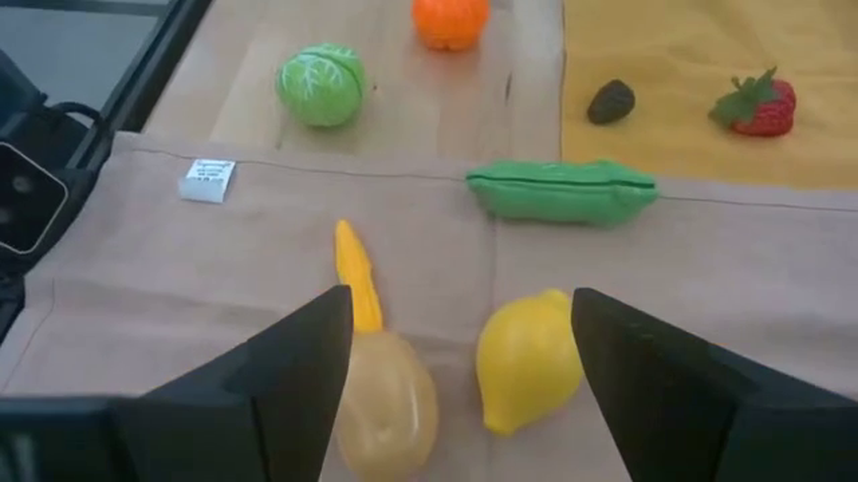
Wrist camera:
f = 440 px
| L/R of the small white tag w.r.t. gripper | left |
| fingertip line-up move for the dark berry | 102 mm to the right; 42 mm up |
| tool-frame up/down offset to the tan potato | 57 mm down |
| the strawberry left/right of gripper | right |
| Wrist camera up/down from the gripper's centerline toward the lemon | down |
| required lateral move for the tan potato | left |
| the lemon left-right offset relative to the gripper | 29 mm to the right |
